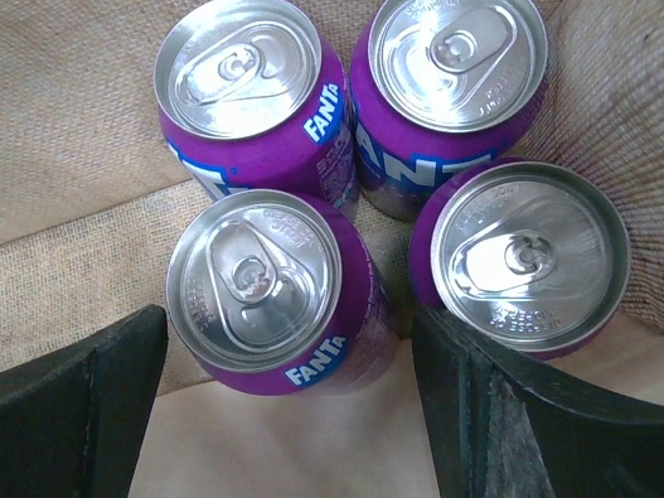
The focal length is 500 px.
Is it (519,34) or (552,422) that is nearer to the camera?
(552,422)

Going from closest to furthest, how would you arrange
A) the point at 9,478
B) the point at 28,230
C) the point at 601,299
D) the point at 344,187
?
the point at 9,478 → the point at 601,299 → the point at 344,187 → the point at 28,230

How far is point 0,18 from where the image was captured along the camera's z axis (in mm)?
137

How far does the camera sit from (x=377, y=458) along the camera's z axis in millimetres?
182

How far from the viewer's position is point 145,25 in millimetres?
166

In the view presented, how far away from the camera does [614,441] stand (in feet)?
0.187

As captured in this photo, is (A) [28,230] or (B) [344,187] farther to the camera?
(A) [28,230]

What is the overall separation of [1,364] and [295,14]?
0.761 ft

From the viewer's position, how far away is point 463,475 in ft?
0.345

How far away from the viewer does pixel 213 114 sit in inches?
6.03

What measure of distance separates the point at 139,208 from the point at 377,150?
0.507 ft

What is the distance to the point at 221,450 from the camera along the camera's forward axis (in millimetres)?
192

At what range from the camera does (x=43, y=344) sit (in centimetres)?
25.4

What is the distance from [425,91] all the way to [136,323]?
0.106 m

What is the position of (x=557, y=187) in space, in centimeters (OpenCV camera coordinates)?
(6.5, -1.8, 14.4)

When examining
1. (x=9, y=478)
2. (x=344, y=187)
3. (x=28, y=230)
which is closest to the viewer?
(x=9, y=478)

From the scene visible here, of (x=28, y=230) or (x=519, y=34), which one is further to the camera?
(x=28, y=230)

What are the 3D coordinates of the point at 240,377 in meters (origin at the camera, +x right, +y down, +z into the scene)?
(-0.026, 0.037, 0.141)

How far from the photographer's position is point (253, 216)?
148 mm

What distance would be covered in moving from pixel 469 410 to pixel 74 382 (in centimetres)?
7.6

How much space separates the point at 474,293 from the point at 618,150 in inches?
2.14

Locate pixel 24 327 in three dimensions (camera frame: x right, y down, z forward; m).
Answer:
(-0.164, 0.042, 0.256)

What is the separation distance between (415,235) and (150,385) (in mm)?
89
